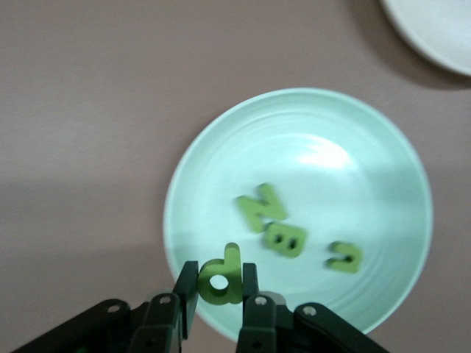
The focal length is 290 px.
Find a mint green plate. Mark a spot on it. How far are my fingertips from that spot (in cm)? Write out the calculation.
Where the fingertips would meet: pixel (219, 287), depth ≈ 16.4 cm
Mint green plate: pixel (347, 176), depth ≈ 23.1 cm
Forward = object depth - fingertip depth = 23.1 - 16.4 = 6.7 cm
Right of the fingertips ≈ 10.0 cm
Down from the fingertips ≈ -6.5 cm
Straight-line distance = sqrt(forward^2 + right^2 + down^2) = sqrt(6.7^2 + 10.0^2 + (-6.5)^2) = 13.7 cm
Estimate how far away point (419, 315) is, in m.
0.247
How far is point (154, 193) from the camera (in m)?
0.229
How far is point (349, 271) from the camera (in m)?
0.229
